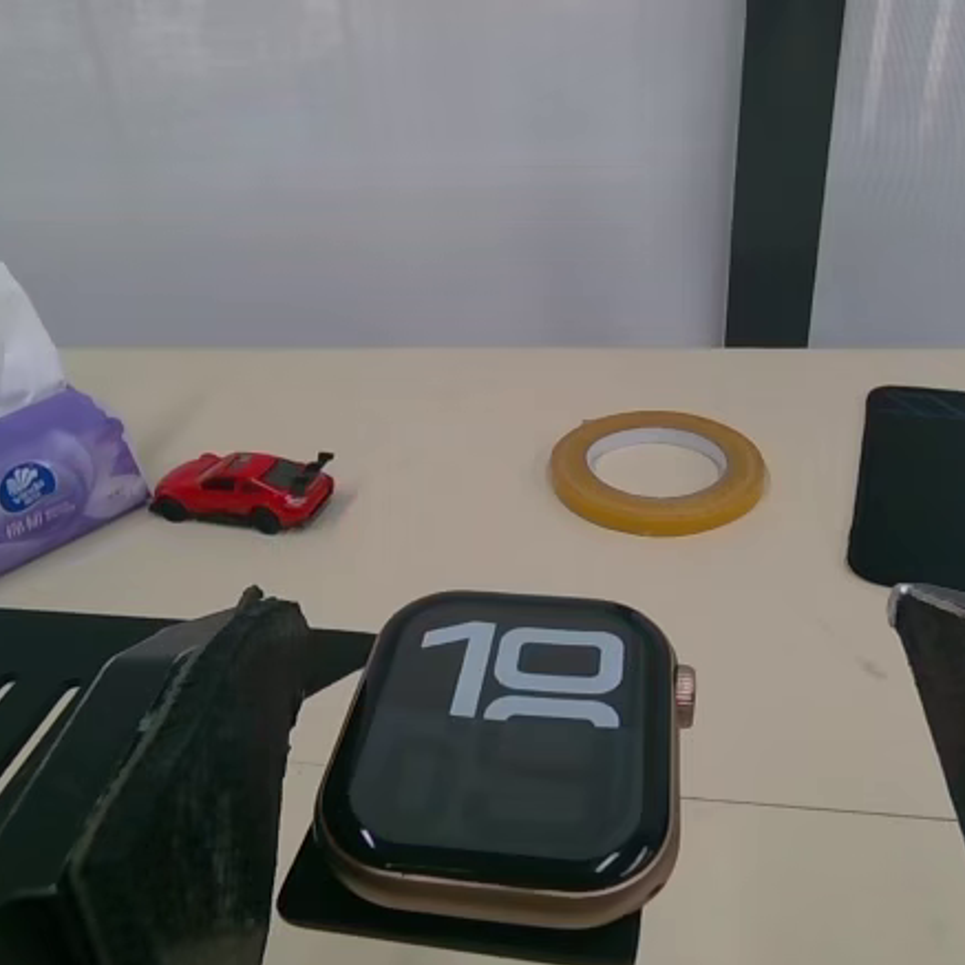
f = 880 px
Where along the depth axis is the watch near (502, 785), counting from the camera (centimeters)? ~9.2 centimeters
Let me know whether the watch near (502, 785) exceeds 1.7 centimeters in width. yes
